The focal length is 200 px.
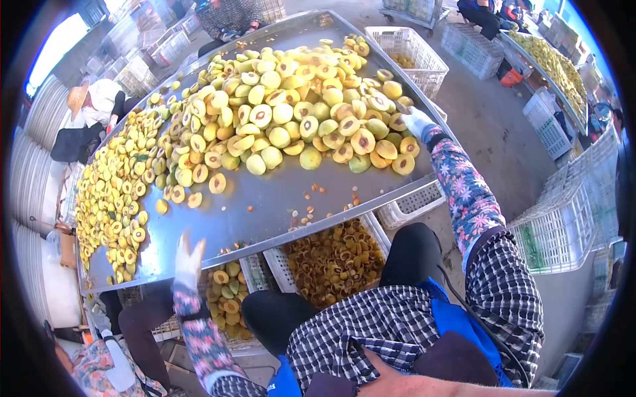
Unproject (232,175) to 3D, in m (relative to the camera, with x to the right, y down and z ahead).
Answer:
(-0.267, -0.044, 0.570)

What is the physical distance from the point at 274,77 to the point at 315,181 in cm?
31.0

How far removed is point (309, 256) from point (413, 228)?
0.388 metres

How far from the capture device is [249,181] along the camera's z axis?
553mm

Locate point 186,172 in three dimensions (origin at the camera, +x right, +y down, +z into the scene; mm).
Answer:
(-436, -58, 555)

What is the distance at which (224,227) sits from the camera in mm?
530

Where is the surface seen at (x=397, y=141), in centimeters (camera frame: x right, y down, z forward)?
(20.6, -13.3, 51.4)

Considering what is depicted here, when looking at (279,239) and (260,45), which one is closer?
(279,239)

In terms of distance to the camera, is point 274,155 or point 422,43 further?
point 422,43

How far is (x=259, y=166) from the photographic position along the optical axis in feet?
1.706

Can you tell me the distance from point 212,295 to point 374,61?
116.5 cm

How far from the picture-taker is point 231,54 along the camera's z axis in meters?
0.799

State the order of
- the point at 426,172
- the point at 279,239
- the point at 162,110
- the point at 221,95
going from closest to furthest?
the point at 279,239 → the point at 221,95 → the point at 426,172 → the point at 162,110

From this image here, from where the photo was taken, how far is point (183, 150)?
540 mm

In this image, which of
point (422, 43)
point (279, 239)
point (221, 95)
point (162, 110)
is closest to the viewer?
point (279, 239)

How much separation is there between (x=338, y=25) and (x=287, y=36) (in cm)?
25.8

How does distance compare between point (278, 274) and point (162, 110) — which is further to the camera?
point (162, 110)

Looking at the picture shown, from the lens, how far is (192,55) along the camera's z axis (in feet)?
3.852

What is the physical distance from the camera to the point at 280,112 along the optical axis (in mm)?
520

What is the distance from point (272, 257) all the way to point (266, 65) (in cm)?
58.6

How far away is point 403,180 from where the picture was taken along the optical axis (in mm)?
513

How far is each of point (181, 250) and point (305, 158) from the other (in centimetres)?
37.9

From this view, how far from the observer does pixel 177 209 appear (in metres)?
0.566
